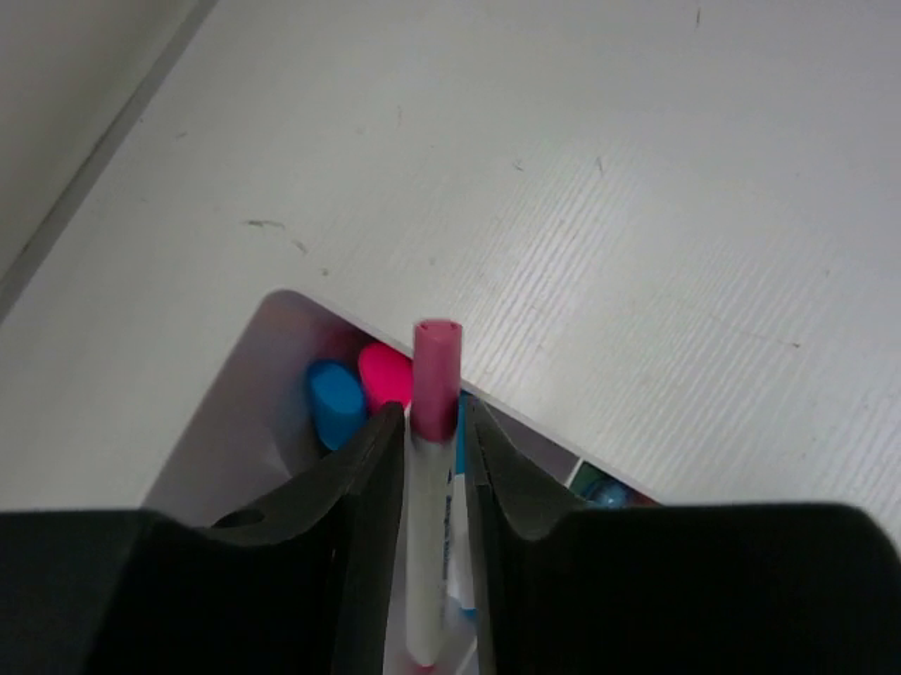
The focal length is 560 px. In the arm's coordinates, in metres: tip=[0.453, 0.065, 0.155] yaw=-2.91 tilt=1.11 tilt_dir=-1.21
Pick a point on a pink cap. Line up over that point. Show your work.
Pink cap: at (435, 369)
Spot straight below the gripper: (433, 413)
Gap right in the picture ≈ 0.005 m
Gap up in the picture ≈ 0.009 m
Picture right, in the arm's axes = (cos(yaw), sin(yaw)) = (cos(-2.91), sin(-2.91)) = (-0.973, -0.230)
Picture up, in the arm's axes = (-sin(yaw), cos(yaw)) = (0.230, -0.973)
Move = gap right · picture right + gap up · picture up = 0.005 · (-0.973, -0.230) + 0.009 · (0.230, -0.973) = (-0.003, -0.010) m
Target = tip + move = (0.453, 0.065) + (-0.003, -0.010) = (0.450, 0.055) m
Length of the move = √((-0.003)² + (-0.010)²) = 0.010 m
Lined up before the move (within 0.02 m)? 0.010 < 0.02, so yes
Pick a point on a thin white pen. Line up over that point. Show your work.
Thin white pen: at (428, 533)
Spot straight below the gripper: (433, 413)
Gap right in the picture ≈ -0.003 m
Gap up in the picture ≈ -0.031 m
Picture right, in the arm's axes = (cos(yaw), sin(yaw)) = (cos(-2.91), sin(-2.91)) = (-0.973, -0.230)
Picture up, in the arm's axes = (-sin(yaw), cos(yaw)) = (0.230, -0.973)
Move = gap right · picture right + gap up · picture up = -0.003 · (-0.973, -0.230) + (-0.031) · (0.230, -0.973) = (-0.004, 0.031) m
Target = tip + move = (0.453, 0.065) + (-0.004, 0.031) = (0.449, 0.096) m
Length of the move = √((-0.004)² + 0.031²) = 0.031 m
Lined up before the move (within 0.02 m)? 0.031 ≥ 0.02, so no
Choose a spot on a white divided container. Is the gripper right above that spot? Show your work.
White divided container: at (232, 422)
Spot straight below the gripper: (433, 413)
Gap right in the picture ≈ -0.065 m
Gap up in the picture ≈ 0.000 m
Picture right, in the arm's axes = (cos(yaw), sin(yaw)) = (cos(-2.91), sin(-2.91)) = (-0.973, -0.230)
Picture up, in the arm's axes = (-sin(yaw), cos(yaw)) = (0.230, -0.973)
Move = gap right · picture right + gap up · picture up = -0.065 · (-0.973, -0.230) + 0.000 · (0.230, -0.973) = (0.063, 0.015) m
Target = tip + move = (0.453, 0.065) + (0.063, 0.015) = (0.516, 0.080) m
Length of the move = √(0.063² + 0.015²) = 0.065 m
Lined up (within 0.02 m)? 0.065 ≥ 0.02, so no
